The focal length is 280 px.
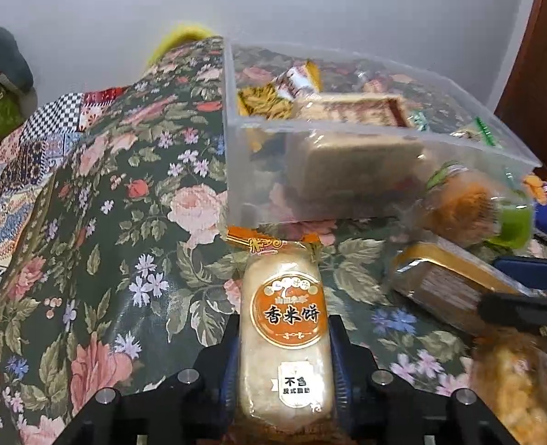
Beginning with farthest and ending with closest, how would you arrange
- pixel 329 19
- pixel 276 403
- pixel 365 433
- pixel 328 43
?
pixel 328 43
pixel 329 19
pixel 276 403
pixel 365 433

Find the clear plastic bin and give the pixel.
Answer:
[379,138]

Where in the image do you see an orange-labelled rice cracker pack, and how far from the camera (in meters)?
[285, 341], 0.094 meters

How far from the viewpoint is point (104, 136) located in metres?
0.258

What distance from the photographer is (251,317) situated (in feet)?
0.327

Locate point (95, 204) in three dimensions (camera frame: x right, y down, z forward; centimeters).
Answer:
(-13.4, -1.6, 18.3)

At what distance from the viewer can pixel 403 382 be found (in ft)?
0.218

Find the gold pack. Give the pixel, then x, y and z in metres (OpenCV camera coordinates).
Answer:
[439, 281], at (0.078, 0.026, 0.115)

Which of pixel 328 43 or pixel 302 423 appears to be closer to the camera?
pixel 302 423

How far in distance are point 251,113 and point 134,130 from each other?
12.4 cm

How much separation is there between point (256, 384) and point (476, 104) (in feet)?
1.030

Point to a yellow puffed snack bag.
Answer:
(517, 406)

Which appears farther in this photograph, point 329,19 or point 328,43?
point 328,43

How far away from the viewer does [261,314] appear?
0.329 ft

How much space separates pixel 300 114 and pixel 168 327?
127 mm

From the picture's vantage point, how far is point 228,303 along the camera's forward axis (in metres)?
0.139

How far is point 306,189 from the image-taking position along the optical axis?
0.499 ft

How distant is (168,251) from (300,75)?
0.163 meters

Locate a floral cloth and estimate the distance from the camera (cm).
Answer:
(102, 230), 16.3 cm

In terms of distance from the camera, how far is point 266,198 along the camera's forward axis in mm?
152

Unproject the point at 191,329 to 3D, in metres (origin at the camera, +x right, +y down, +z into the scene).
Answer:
(-0.041, 0.051, 0.127)

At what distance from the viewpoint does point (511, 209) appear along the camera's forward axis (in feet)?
0.497
